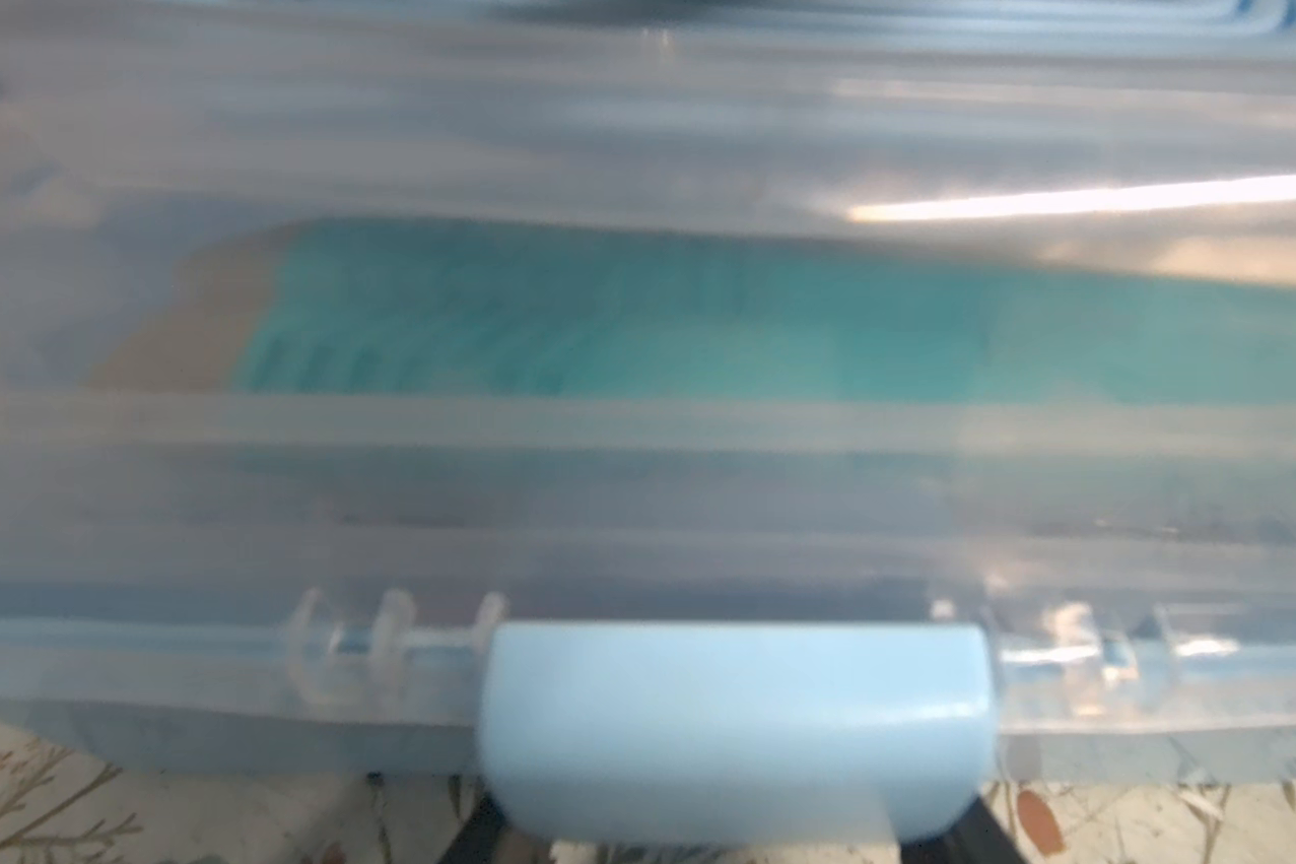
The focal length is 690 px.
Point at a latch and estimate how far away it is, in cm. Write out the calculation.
Location: (735, 729)
Edges: (476, 735), (998, 735)
Size in the image = 998 - 476 = 522 px
Actual size ≈ 4.8 cm
Distance from the camera = focal length × actual size / size in the image = 690 × 4.8 / 522 = 6.3 cm
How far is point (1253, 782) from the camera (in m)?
0.139
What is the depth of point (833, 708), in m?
0.063
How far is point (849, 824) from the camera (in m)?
0.068
